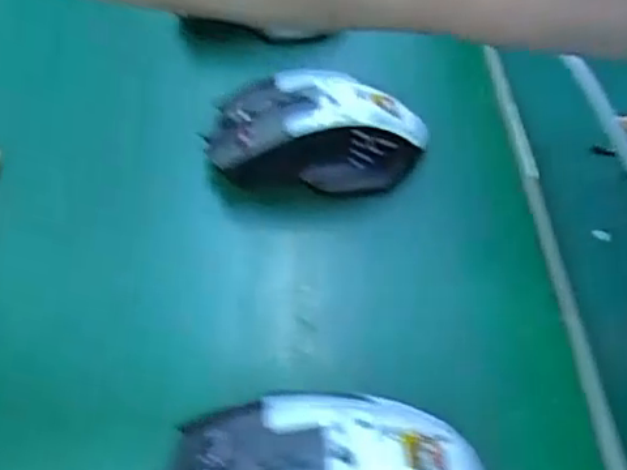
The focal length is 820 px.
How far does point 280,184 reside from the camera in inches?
16.94

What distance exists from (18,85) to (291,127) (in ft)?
0.803

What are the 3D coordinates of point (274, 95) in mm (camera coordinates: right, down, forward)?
(-20, -72, 425)

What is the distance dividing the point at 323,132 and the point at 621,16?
19.8 cm

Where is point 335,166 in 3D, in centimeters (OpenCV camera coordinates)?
(1.1, -3.6, 42.4)

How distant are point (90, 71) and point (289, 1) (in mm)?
304

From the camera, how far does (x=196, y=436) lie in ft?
1.024

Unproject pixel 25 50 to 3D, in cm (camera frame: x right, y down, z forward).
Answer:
(-18.9, -12.1, 53.8)

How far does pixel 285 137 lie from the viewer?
16.23 inches

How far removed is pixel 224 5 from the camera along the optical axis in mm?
275

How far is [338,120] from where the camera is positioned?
16.26 inches

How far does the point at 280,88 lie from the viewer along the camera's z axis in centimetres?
44.0

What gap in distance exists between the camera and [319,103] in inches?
16.61

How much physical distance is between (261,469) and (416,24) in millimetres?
160

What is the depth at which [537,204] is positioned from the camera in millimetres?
390

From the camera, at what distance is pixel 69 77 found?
0.544 metres

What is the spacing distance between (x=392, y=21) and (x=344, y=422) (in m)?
0.142

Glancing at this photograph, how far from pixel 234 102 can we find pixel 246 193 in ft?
0.169
